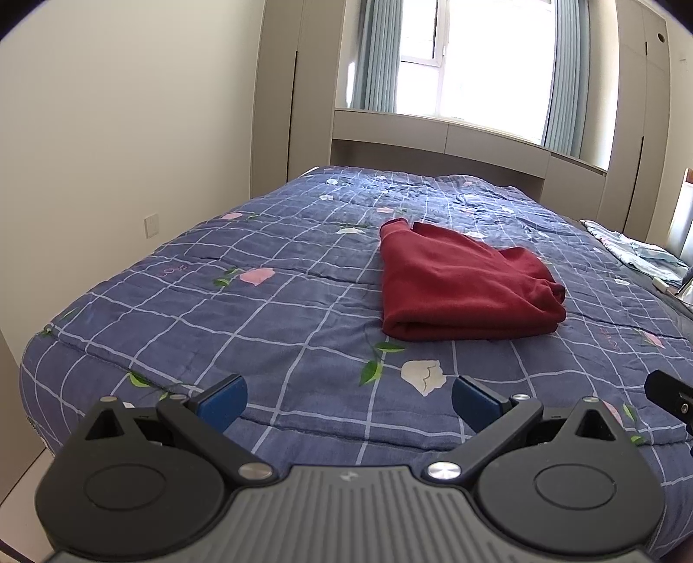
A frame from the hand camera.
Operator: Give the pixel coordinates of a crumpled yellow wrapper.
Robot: I don't see a crumpled yellow wrapper.
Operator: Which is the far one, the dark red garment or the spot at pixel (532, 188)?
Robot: The spot at pixel (532, 188).
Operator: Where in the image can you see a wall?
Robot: (108, 151)
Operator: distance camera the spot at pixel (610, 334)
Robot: Roughly 13.1 inches.
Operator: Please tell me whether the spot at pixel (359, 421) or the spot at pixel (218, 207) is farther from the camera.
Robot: The spot at pixel (218, 207).
